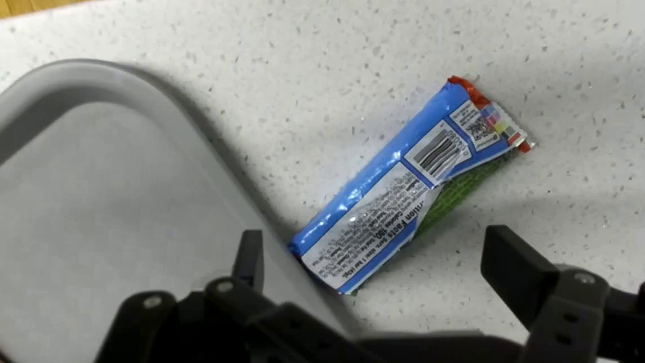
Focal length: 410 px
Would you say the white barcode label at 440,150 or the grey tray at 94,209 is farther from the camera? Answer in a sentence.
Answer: The grey tray is the farther one.
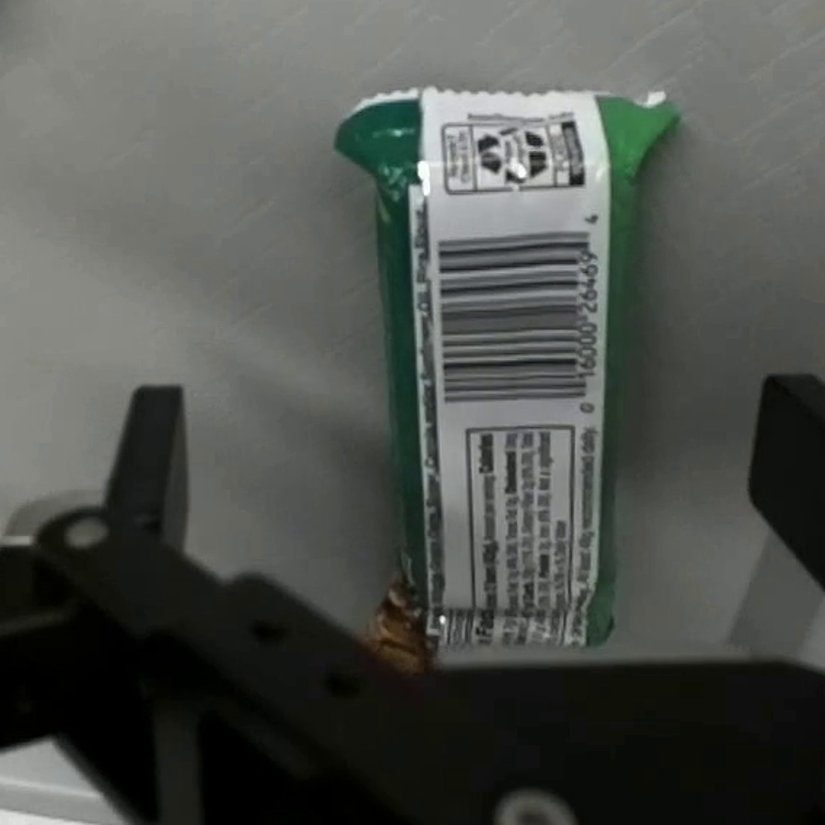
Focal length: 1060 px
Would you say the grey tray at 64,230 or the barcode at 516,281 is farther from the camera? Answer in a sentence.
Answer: The grey tray is the farther one.
